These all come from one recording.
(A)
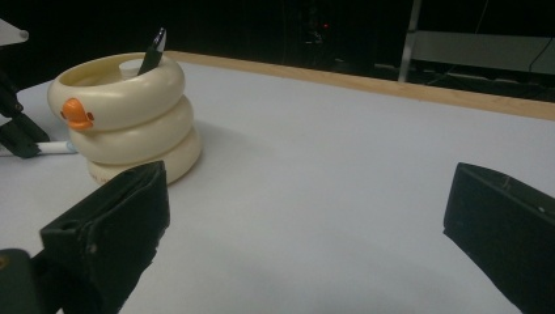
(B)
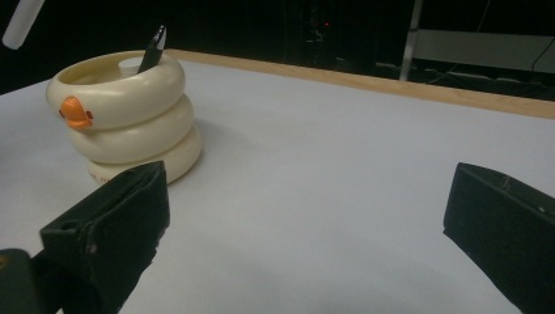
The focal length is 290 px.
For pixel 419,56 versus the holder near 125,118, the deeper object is pixel 419,56.
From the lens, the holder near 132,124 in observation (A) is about 209 mm away.
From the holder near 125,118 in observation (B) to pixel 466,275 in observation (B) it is 245 mm.
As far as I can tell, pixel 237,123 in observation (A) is 341 mm from the camera.
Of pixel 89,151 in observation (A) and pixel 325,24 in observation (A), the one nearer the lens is pixel 89,151 in observation (A).
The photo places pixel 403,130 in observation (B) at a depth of 301 mm.
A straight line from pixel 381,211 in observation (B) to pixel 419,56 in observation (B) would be 1617 mm long.
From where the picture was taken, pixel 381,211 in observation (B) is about 215 mm away.
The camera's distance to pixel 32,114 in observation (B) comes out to 396 mm.
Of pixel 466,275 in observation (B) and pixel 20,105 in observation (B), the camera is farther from pixel 20,105 in observation (B).
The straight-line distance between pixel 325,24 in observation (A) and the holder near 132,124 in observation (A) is 1858 mm.
